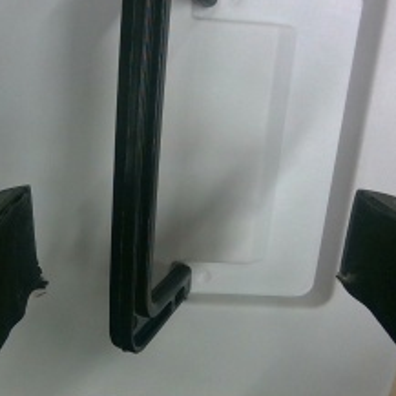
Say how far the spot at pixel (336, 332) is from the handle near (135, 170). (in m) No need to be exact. roughly 0.11 m
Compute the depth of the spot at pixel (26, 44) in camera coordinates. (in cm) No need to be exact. roughly 12 cm
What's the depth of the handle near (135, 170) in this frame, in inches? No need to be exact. roughly 4 in
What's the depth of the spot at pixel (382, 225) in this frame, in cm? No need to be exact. roughly 9 cm
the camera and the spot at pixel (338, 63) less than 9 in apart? yes
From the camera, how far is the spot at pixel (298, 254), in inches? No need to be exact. roughly 6 in
